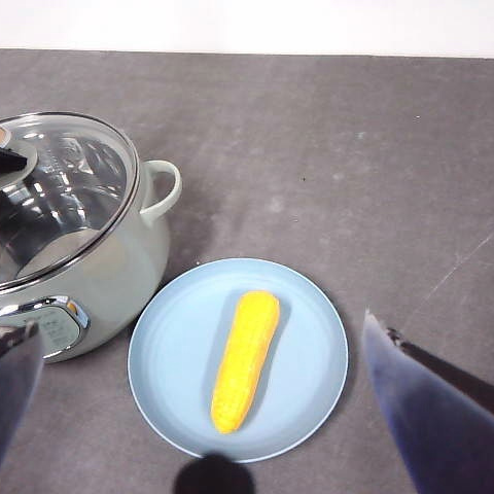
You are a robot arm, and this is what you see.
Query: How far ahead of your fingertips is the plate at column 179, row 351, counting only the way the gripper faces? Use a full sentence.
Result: The axial distance from the jaws to the plate at column 179, row 351 is 26.7 centimetres.
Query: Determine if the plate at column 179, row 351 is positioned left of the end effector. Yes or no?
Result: Yes.
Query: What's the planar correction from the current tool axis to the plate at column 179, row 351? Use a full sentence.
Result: It's 2.6 centimetres to the left and 18.6 centimetres down in the gripper's frame.
